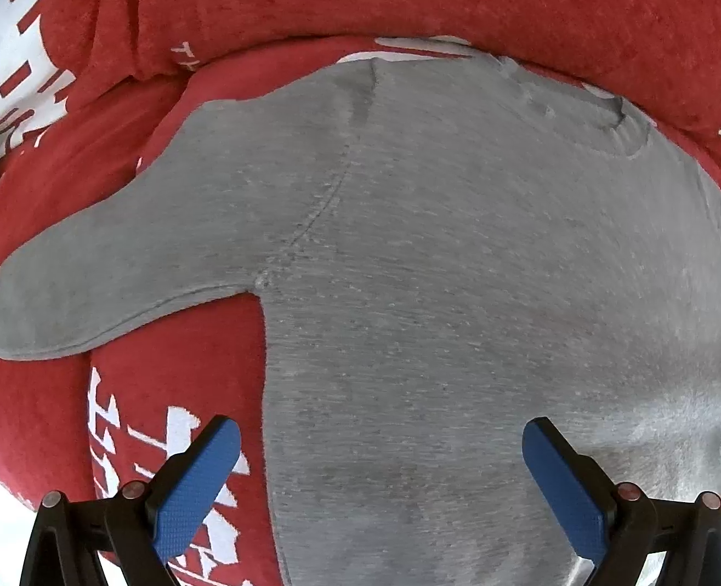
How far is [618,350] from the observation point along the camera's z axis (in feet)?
0.533

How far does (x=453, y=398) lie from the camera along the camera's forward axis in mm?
165

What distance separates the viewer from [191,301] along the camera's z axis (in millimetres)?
198

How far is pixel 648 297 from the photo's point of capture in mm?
167

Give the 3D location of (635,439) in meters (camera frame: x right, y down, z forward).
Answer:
(0.178, 0.092, 0.149)

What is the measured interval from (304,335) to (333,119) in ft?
0.447

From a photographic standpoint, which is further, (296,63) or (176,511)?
(296,63)

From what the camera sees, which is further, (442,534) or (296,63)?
(296,63)

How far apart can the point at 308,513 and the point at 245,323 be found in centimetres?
11.9

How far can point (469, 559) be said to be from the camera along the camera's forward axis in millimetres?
133

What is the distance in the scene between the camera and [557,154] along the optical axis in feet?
0.612

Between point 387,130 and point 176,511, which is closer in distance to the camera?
point 176,511

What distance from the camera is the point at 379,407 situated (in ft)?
0.551

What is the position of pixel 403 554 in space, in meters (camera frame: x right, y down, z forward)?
(0.022, 0.143, 0.144)

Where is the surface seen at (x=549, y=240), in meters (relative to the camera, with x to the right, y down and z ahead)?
(0.112, -0.033, 0.178)

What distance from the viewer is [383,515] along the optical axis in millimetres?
155

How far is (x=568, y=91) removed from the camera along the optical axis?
197mm

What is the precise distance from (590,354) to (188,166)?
0.949 ft

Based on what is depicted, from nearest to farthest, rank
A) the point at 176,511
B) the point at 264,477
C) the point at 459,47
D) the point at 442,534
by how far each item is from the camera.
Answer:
the point at 176,511
the point at 442,534
the point at 264,477
the point at 459,47

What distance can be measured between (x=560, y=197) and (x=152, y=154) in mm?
324

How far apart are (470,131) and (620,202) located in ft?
0.387

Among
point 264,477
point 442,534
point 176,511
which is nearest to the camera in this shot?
point 176,511

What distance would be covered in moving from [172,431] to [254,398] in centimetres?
7.3
